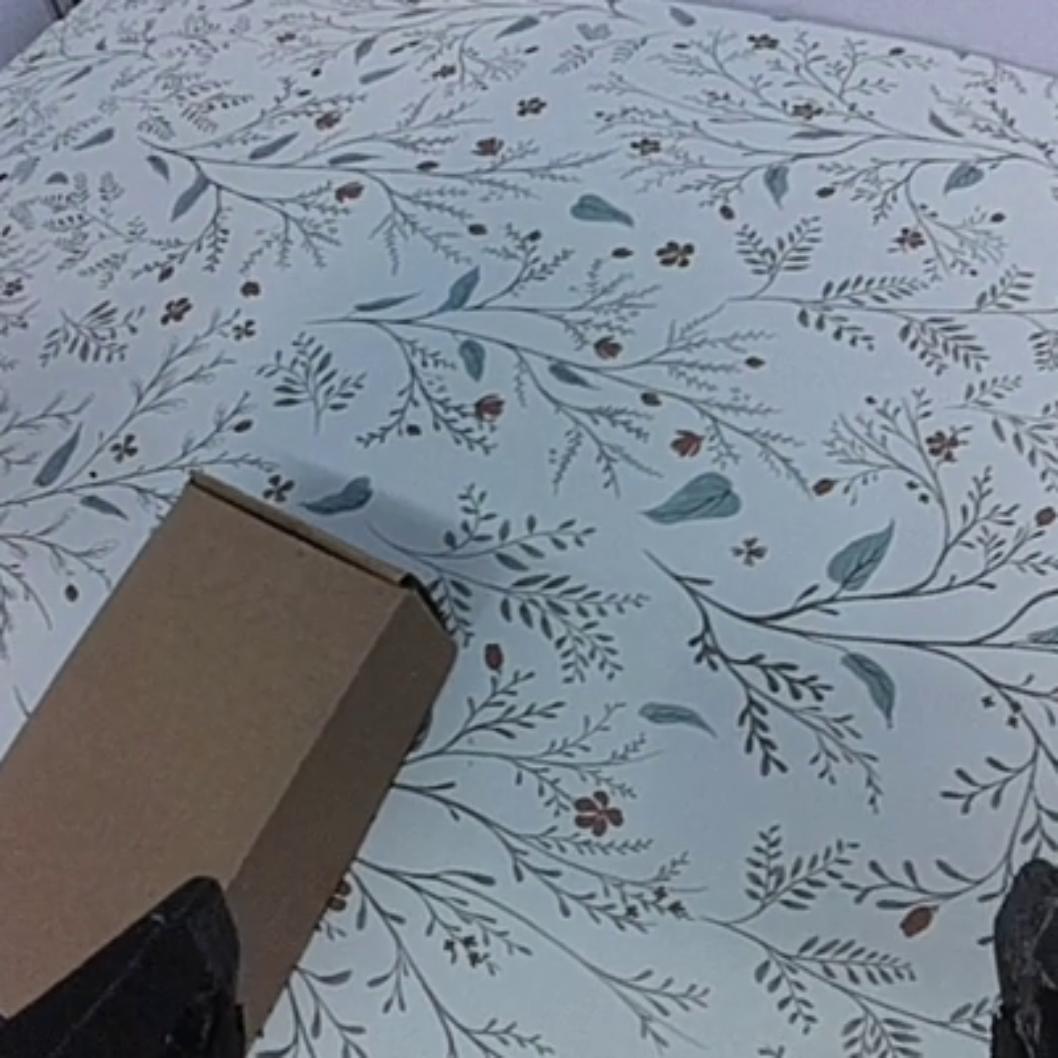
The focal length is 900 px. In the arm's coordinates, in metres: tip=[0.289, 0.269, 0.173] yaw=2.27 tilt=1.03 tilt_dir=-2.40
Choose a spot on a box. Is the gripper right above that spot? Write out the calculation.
Box: at (222, 732)
Spot straight below the gripper: (658, 975)
Error right in the image ~ -0.114 m
Error up in the image ~ 0.060 m
Image right, in the arm's axes = (cos(yaw), sin(yaw)) = (cos(2.27), sin(2.27)) = (-0.644, 0.765)
Image up, in the arm's axes = (-sin(yaw), cos(yaw)) = (-0.765, -0.644)
Move = error right * image right + error up * image up = -0.114 * (-0.644, 0.765) + 0.060 * (-0.765, -0.644) = (0.028, -0.126) m
Target = tip + move = (0.289, 0.269) + (0.028, -0.126) = (0.317, 0.143) m
Distance to move = sqrt(0.028**2 + (-0.126)**2) = 0.129 m
Lined up (within 0.02 m)? 0.129 >= 0.02, so no
